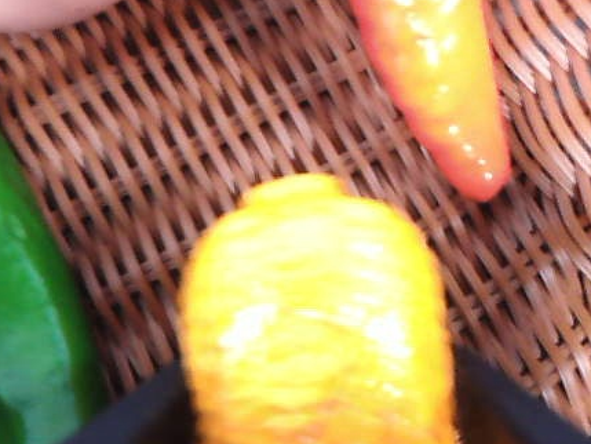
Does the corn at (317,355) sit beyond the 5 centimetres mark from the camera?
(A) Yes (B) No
(A) Yes
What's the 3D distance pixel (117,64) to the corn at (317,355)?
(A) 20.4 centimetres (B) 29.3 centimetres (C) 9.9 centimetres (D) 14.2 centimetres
(C) 9.9 centimetres
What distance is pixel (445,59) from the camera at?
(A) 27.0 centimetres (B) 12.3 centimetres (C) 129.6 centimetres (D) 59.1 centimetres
(B) 12.3 centimetres
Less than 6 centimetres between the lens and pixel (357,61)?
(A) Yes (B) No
(B) No
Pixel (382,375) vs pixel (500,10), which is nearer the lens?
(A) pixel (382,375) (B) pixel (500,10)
(A) pixel (382,375)
